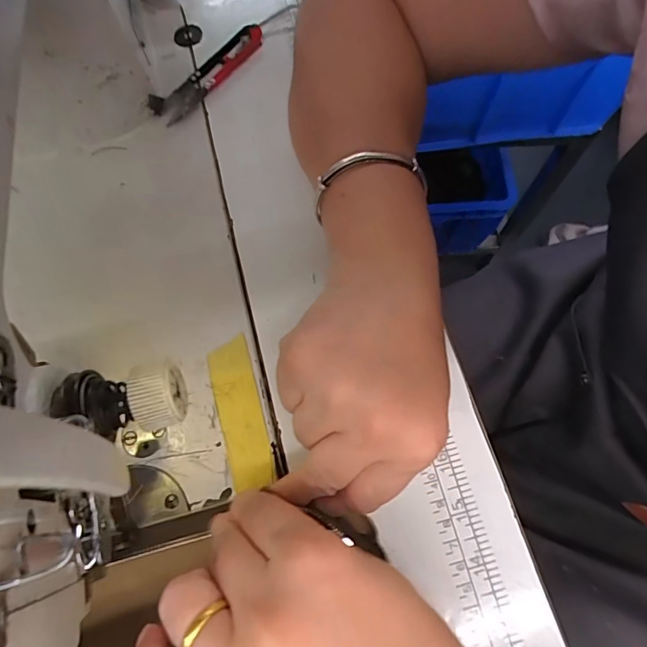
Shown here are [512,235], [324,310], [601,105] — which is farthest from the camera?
[512,235]

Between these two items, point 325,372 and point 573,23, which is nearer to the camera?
point 325,372

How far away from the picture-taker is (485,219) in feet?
2.680

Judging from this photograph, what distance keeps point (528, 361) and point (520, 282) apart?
0.091 m

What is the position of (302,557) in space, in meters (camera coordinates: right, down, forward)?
(-0.007, 0.080, 0.154)

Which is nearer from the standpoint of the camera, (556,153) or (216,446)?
(216,446)

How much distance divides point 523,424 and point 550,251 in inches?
7.57

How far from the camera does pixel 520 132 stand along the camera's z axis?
61.6cm

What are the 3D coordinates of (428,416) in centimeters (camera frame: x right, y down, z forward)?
(4.2, 3.7, 17.9)

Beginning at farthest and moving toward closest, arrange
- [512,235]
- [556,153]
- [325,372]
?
[512,235] → [556,153] → [325,372]

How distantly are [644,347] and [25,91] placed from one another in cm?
39.3

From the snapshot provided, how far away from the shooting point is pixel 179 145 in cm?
31.9

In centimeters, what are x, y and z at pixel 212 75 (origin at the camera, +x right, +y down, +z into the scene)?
(-8.2, -18.3, 33.1)

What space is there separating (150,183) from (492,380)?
1.066 feet

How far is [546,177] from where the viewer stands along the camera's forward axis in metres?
0.767

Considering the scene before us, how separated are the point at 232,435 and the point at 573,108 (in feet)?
2.038

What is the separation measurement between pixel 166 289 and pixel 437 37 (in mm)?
231

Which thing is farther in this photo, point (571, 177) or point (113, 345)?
point (571, 177)

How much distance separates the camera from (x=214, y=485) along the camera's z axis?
0.243 metres

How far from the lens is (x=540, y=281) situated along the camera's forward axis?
43.2cm

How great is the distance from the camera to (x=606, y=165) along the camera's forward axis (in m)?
0.683

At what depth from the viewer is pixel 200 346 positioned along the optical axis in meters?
0.269

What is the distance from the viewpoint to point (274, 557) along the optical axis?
162 mm
